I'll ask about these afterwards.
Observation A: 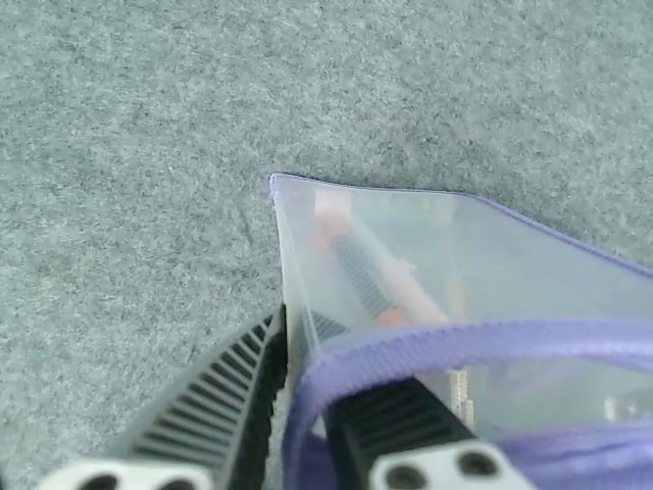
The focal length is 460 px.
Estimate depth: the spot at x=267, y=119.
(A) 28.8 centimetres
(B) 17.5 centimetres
A
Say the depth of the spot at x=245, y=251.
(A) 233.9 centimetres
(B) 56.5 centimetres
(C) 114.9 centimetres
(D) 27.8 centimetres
D
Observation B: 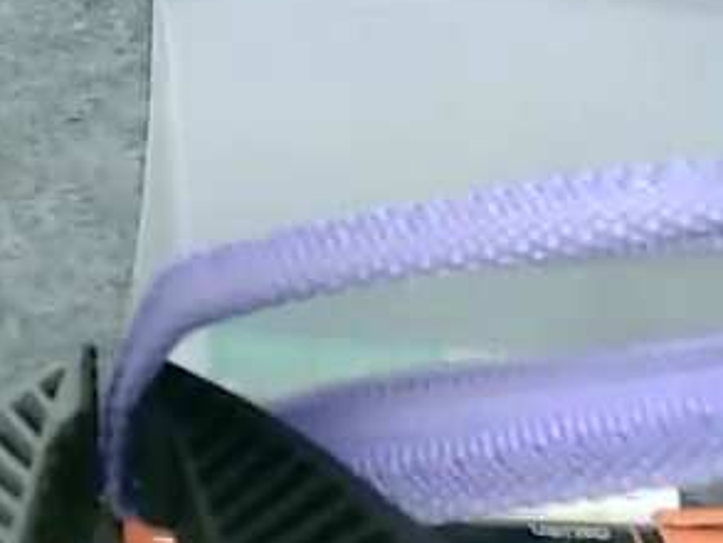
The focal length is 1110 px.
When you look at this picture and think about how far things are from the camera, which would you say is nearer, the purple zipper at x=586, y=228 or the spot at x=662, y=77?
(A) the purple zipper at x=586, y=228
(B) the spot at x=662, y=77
A
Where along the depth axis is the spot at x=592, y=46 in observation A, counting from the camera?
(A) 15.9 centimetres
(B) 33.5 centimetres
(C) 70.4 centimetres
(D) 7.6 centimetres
B
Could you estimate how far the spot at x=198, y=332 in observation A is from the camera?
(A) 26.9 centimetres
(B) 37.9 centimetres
A
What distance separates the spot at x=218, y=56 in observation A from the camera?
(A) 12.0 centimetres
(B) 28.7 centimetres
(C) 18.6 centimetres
B
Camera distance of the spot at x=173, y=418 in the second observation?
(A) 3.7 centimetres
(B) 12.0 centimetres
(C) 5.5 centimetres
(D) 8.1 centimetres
B
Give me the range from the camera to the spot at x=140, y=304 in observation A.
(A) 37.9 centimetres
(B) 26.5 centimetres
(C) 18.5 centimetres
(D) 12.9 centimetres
B
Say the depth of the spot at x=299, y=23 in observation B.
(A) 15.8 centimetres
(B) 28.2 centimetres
B
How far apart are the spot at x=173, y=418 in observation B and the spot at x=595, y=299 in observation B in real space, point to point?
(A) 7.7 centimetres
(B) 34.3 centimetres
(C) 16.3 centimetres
C
